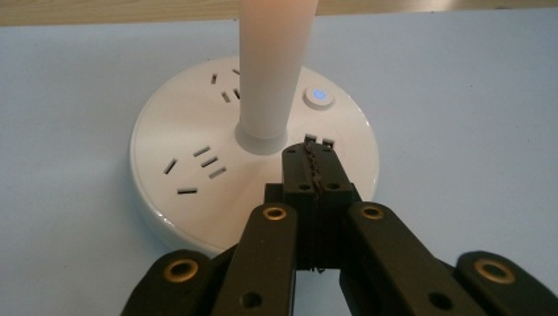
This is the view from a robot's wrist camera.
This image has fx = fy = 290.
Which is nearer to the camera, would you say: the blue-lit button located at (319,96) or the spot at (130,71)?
The blue-lit button located at (319,96) is nearer the lens.
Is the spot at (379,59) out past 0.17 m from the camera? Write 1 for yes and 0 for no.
1
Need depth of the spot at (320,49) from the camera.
That's 22.3 cm.
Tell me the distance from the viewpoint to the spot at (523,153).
About 19.1 cm from the camera.
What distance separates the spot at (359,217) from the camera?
7.0 cm or so.
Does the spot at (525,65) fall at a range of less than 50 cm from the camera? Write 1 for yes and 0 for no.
1
